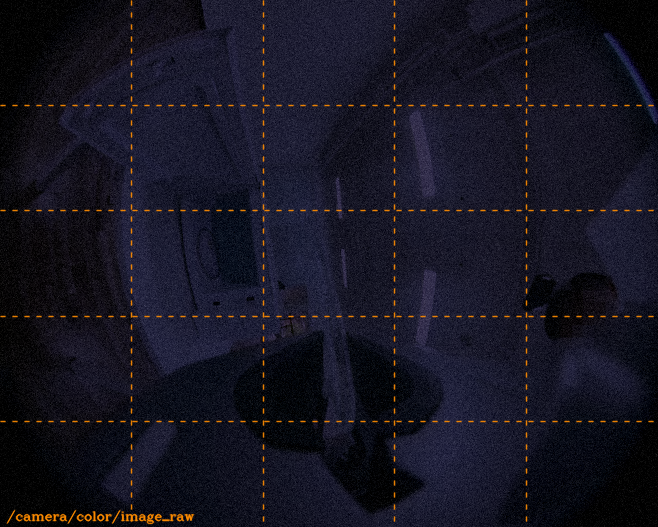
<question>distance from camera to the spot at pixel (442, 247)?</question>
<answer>2.34 meters</answer>
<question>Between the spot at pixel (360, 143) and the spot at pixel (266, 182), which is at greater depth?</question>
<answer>the spot at pixel (266, 182)</answer>
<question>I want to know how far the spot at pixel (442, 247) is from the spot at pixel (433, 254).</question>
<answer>0.25 meters</answer>
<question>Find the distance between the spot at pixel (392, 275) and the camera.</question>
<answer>3.75 meters</answer>
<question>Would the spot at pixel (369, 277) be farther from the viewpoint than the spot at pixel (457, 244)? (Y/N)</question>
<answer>Y</answer>
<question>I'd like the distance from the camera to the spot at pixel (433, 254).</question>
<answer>2.55 meters</answer>
